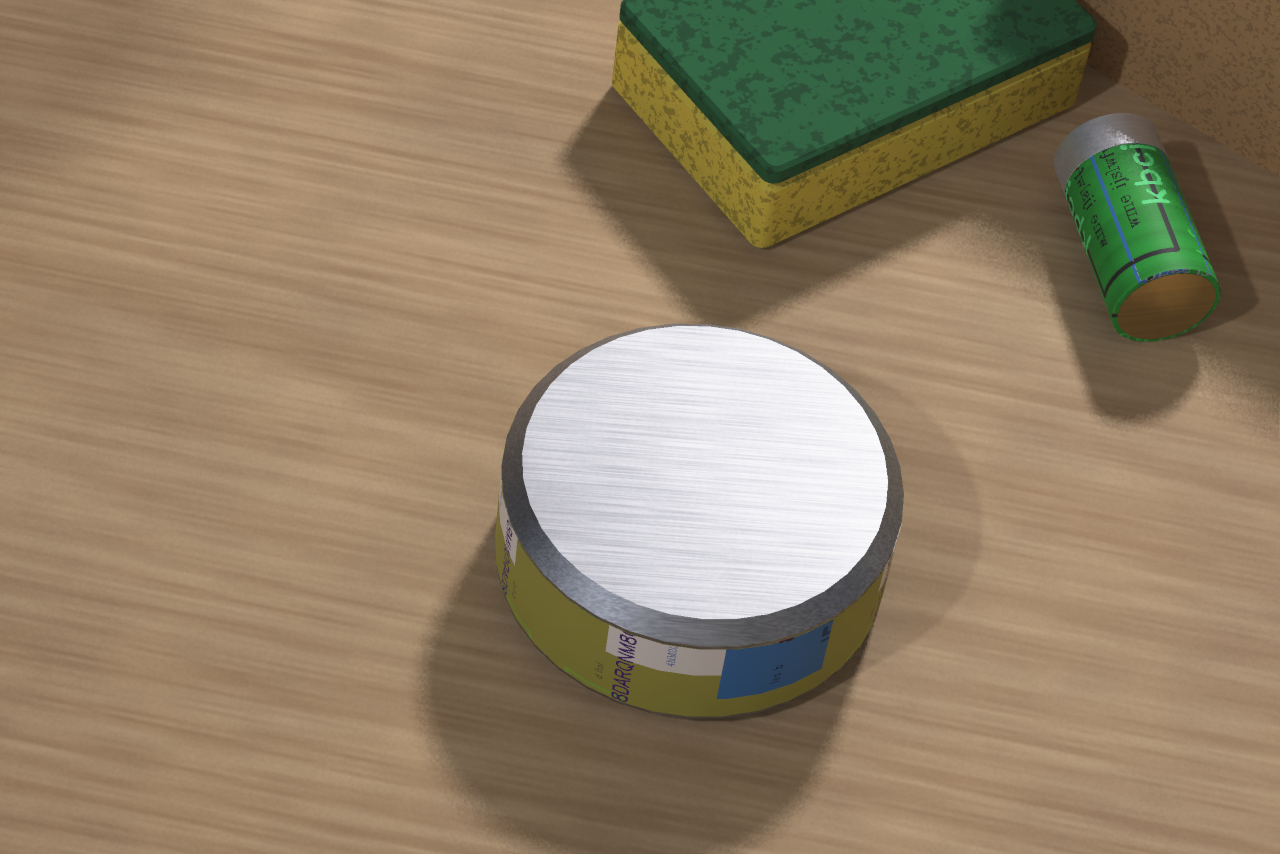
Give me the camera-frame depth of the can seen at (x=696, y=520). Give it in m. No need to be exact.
0.63 m
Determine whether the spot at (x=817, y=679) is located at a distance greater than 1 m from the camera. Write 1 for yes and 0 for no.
0
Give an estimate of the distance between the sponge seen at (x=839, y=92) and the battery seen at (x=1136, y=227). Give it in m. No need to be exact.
0.08 m
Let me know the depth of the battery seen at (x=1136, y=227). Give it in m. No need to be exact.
0.71 m
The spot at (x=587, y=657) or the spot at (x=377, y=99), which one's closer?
the spot at (x=587, y=657)
